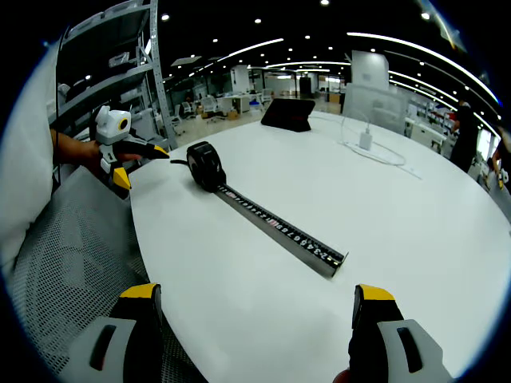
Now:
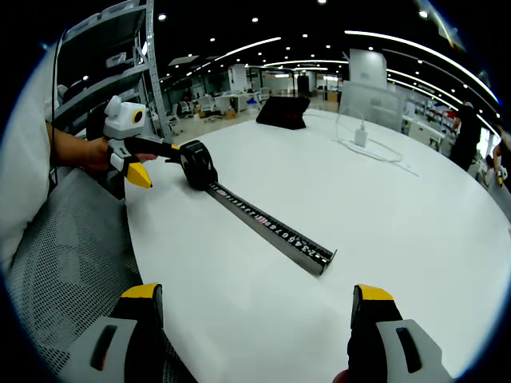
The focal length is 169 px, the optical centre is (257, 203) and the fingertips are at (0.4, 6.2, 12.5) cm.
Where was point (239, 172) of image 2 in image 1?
[247, 173]
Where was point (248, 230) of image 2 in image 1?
[259, 233]
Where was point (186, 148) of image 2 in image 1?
[194, 150]
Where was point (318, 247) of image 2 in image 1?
[330, 250]
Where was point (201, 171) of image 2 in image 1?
[210, 173]
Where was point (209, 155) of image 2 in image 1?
[218, 156]
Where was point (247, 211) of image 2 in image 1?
[258, 213]
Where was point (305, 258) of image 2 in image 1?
[317, 260]
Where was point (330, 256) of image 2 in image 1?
[341, 259]
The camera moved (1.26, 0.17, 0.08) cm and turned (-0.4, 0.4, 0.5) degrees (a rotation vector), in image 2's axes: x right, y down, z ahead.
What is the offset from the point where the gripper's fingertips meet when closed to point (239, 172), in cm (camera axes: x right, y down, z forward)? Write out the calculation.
Match in image 1: (247, 173)
Lens distortion: small
Without the rotation = (247, 173) rotated by (0.4, -0.4, -0.5) degrees = (246, 172)
Shift in x = 246 - 239 = 7 px, too small to triangulate
Depth by eye ≈ 32.2 cm
Right of the camera = (x - centre x) × depth / focal length = (239 - 257) × 32.2 / 169 = -3.4 cm
Down from the camera = (y - centre y) × depth / focal length = (172 - 203) × 32.2 / 169 = -5.9 cm
From the fingertips = (right, down, depth) - fingertips = (-3.4, -5.9, 32.2) - (0.4, 6.2, 12.5) = (-3.8, -12.1, 19.7) cm
Between the fingers? no
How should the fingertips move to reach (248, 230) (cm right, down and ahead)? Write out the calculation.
Match in image 1: (259, 233)
Lens distortion: small
Without the rotation = (259, 233) rotated by (0.4, -0.4, -0.5) degrees = (258, 232)
Shift in x = 258 - 248 = 10 px
Pixels from centre = 258 - 257 = 1 px
Depth = (focal length × move right - pixels from centre × move ahead) / shift = (169 × 1.26 - 1 × 0.08) / 10 = (212.94 - 0.08) / 10 = 212.86 / 10 = 21.3 cm
Right of the camera ≈ -1.2 cm
Down from the camera ≈ 3.6 cm
From the fingertips = (right, down, depth) - fingertips = (-1.2, 3.6, 21.3) - (0.4, 6.2, 12.5) = (-1.6, -2.6, 8.8) cm
Between the fingers? no
